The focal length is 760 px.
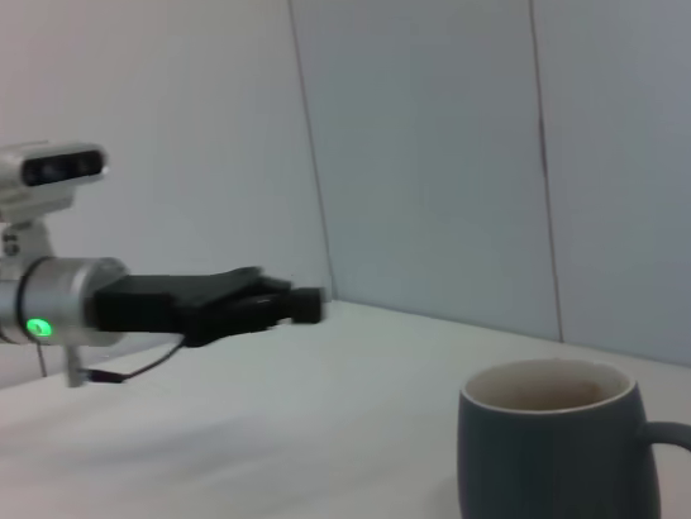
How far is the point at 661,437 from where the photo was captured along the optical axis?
34.6 centimetres

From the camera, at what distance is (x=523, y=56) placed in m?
0.688

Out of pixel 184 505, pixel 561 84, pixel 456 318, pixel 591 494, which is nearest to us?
pixel 591 494

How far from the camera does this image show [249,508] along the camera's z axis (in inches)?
18.78

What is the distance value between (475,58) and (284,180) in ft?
1.157

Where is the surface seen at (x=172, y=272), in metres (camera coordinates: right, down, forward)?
(-0.212, 0.016, 0.940)

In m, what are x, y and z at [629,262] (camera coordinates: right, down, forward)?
(0.235, 0.003, 0.641)

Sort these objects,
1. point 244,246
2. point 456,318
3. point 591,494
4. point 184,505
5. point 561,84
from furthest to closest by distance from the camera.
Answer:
1. point 244,246
2. point 456,318
3. point 561,84
4. point 184,505
5. point 591,494

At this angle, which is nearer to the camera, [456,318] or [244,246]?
[456,318]

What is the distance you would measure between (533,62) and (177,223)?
0.470m

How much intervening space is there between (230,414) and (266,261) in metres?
0.377

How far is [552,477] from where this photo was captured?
340 mm

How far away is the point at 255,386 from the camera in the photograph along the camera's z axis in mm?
721

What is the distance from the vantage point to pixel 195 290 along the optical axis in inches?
18.97

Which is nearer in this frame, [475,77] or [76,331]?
[76,331]

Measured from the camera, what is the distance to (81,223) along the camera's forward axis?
87.9cm

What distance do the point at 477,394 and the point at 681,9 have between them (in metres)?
0.346

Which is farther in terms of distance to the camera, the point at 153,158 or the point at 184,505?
the point at 153,158

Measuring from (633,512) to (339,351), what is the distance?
47.5 centimetres

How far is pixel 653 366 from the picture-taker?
629 mm

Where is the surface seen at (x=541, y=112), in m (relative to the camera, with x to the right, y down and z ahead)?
(0.174, -0.131, 0.685)

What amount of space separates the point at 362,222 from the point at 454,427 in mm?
438

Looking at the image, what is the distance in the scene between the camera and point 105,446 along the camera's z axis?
618 millimetres
